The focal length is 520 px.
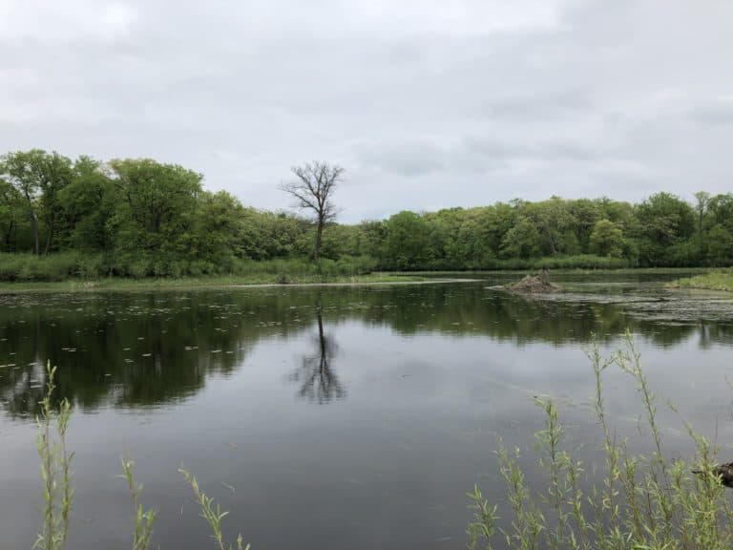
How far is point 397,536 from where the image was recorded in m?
4.55

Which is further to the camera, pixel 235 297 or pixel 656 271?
pixel 656 271

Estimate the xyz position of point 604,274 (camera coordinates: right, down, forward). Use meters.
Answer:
(29.45, -0.06, 64.75)

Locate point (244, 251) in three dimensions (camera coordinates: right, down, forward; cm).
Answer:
(-1406, -270, 6050)

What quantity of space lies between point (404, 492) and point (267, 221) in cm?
6202

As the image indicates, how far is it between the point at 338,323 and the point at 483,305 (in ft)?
27.7

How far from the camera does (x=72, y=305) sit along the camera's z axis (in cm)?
2786

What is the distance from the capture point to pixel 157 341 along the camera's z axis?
15117 mm

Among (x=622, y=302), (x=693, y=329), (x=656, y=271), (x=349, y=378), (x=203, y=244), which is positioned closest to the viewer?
(x=349, y=378)

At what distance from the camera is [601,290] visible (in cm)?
3350

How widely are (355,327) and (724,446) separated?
504 inches

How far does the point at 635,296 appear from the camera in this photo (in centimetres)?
2802

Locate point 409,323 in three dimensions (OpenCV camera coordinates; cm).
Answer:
(158, 175, 1902)

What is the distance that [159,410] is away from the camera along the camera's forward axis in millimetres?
8477

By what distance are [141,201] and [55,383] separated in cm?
4751

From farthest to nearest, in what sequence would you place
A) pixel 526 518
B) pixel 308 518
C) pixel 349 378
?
1. pixel 349 378
2. pixel 308 518
3. pixel 526 518

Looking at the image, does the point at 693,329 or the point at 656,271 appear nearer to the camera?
the point at 693,329

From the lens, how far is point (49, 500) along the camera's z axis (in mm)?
2607

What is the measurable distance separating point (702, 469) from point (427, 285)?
140 feet

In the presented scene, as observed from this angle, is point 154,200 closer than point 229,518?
No

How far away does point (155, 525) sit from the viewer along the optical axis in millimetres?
4789

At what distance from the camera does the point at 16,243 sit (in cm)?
5784

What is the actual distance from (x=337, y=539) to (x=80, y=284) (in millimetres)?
48345
